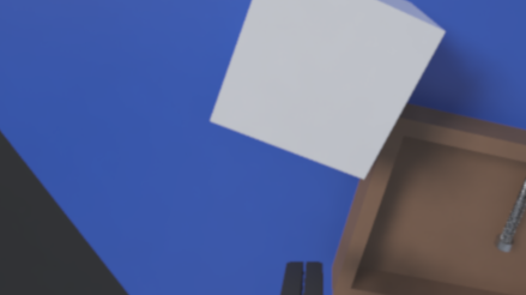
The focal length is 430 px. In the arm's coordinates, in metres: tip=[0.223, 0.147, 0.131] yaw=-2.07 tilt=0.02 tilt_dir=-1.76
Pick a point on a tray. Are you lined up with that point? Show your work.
Tray: at (473, 205)
Where the gripper would land: (308, 197)
Error right in the image ≈ 0.074 m
Error up in the image ≈ -0.002 m
Image right, in the arm's axes = (cos(yaw), sin(yaw)) = (cos(-2.07), sin(-2.07)) = (-0.479, -0.878)
Image up, in the arm's axes = (-sin(yaw), cos(yaw)) = (0.878, -0.479)
Move = error right × image right + error up × image up = 0.074 × (-0.479, -0.878) + (-0.002) × (0.878, -0.479) = (-0.037, -0.064) m
Target = tip + move = (0.223, 0.147) + (-0.037, -0.064) = (0.186, 0.083) m
Distance to move = √((-0.037)² + (-0.064)²) = 0.074 m
Lined up (within 0.02 m)? 0.074 ≥ 0.02, so no
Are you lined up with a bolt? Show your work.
Bolt: at (515, 215)
Where the gripper would land: (308, 197)
Error right in the image ≈ 0.091 m
Error up in the image ≈ -0.003 m
Image right, in the arm's axes = (cos(yaw), sin(yaw)) = (cos(-2.07), sin(-2.07)) = (-0.479, -0.878)
Image up, in the arm's axes = (-sin(yaw), cos(yaw)) = (0.878, -0.479)
Move = error right × image right + error up × image up = 0.091 × (-0.479, -0.878) + (-0.003) × (0.878, -0.479) = (-0.046, -0.078) m
Target = tip + move = (0.223, 0.147) + (-0.046, -0.078) = (0.177, 0.069) m
Distance to move = √((-0.046)² + (-0.078)²) = 0.091 m
Lined up (within 0.02 m)? 0.091 ≥ 0.02, so no
